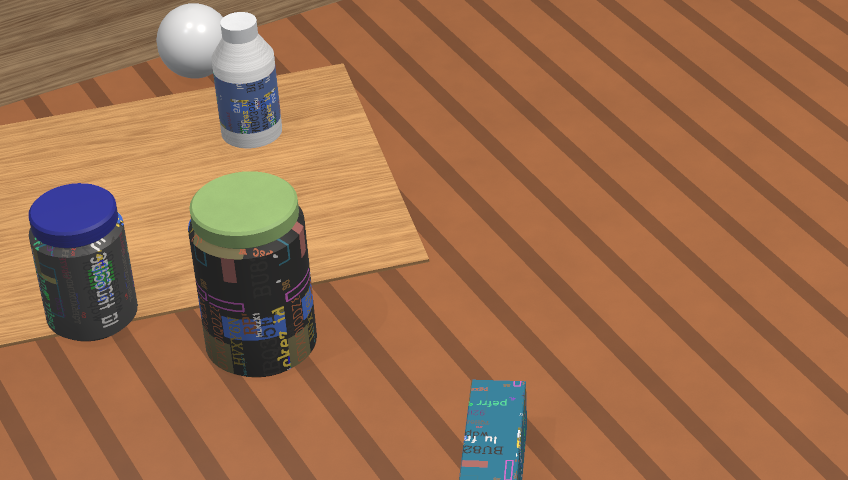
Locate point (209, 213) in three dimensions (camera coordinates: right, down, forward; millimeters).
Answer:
(-151, -19, 1420)

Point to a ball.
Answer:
(189, 39)

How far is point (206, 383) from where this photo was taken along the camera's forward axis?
148.1 cm

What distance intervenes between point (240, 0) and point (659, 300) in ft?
6.553

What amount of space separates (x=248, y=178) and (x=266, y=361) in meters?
0.134

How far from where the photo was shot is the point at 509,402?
1383 mm

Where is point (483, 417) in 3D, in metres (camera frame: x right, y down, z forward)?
(0.041, 0.121, 1.372)

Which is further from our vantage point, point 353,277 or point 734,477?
point 353,277

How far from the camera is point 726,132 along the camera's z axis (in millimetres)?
1705

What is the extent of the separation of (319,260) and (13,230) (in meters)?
0.259

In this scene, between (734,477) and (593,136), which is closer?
(734,477)

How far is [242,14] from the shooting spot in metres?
1.680

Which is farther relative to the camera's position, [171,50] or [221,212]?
[171,50]

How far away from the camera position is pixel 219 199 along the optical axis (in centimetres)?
143.3

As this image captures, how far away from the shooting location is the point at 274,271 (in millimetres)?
1423

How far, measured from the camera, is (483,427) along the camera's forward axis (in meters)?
1.364

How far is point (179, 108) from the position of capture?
177.2 cm

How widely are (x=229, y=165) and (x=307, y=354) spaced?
10.54 inches
